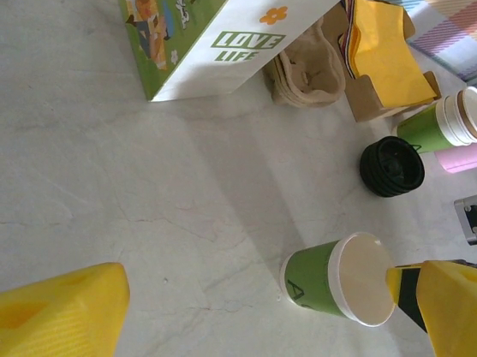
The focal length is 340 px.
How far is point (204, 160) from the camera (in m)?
0.39
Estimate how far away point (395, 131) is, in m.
0.62
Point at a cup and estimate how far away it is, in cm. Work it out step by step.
Location: (336, 277)
Endpoints: (337, 240), (337, 315)
Size in the image = 315 - 240 = 75 px
Real size ≈ 7.0 cm
Distance = focal length × real size / size in the image = 340 × 7.0 / 75 = 31.7 cm
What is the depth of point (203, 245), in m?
0.36
